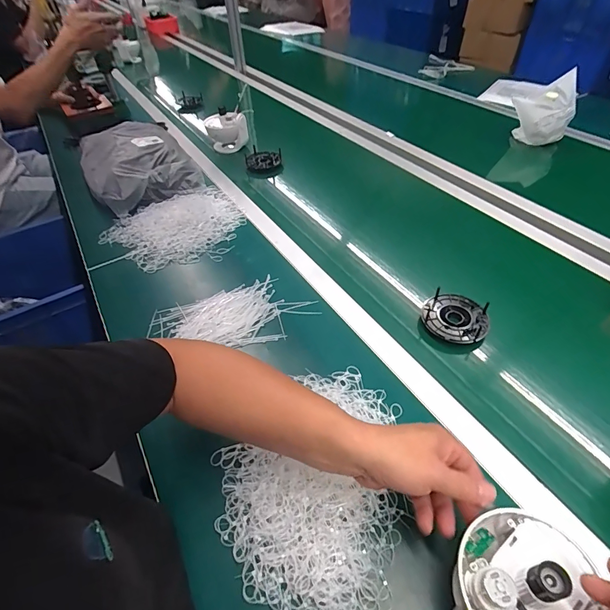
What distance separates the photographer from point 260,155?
1.065 meters

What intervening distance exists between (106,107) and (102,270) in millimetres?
901

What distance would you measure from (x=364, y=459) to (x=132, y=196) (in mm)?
824

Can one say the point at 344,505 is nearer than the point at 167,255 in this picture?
Yes

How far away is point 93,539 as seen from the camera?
0.830ft

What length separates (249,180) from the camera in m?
1.068

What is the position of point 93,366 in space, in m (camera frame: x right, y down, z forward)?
(-0.173, 0.050, 0.302)

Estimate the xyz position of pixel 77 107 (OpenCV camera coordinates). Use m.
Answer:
(-0.764, -0.665, 1.244)

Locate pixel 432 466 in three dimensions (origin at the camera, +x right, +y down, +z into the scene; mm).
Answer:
(113, 142, 326)

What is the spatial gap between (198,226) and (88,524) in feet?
2.158

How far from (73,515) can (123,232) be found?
0.690 metres

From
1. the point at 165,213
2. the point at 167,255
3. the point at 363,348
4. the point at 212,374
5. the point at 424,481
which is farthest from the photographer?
the point at 165,213

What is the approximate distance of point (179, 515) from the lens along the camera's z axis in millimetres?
423

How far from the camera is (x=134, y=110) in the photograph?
4.526 ft

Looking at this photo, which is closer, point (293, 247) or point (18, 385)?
point (18, 385)

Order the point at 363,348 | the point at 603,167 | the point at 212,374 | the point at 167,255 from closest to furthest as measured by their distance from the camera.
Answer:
the point at 212,374
the point at 363,348
the point at 167,255
the point at 603,167

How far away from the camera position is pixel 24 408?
22.9 cm

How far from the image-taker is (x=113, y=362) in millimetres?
325

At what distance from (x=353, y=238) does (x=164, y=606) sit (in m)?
0.992

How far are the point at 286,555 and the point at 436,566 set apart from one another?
0.158 meters

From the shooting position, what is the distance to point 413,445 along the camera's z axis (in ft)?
1.098

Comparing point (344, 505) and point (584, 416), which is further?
point (584, 416)

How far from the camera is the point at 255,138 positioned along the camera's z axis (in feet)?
3.854
